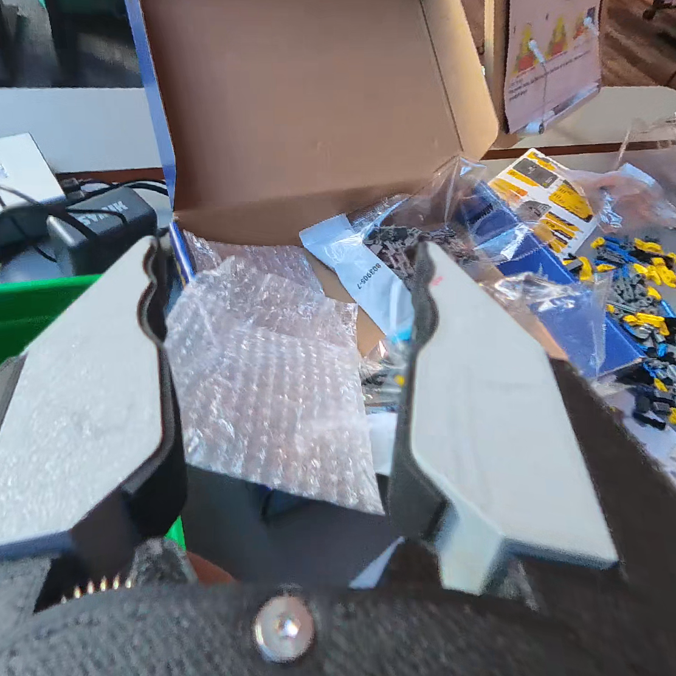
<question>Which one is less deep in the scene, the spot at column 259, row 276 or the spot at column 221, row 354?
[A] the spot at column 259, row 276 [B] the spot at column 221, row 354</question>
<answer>[B] the spot at column 221, row 354</answer>
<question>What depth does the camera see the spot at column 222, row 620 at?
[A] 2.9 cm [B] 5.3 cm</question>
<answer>[B] 5.3 cm</answer>
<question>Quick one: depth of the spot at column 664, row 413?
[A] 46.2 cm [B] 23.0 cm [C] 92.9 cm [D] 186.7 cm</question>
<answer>[A] 46.2 cm</answer>
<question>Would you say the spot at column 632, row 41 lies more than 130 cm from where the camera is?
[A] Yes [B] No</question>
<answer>[A] Yes</answer>
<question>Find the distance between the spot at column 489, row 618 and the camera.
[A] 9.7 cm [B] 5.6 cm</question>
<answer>[B] 5.6 cm</answer>
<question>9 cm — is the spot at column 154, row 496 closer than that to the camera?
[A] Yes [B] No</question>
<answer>[A] Yes</answer>
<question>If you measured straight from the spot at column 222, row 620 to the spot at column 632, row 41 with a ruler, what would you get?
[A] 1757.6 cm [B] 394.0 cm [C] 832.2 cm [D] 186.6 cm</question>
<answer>[B] 394.0 cm</answer>
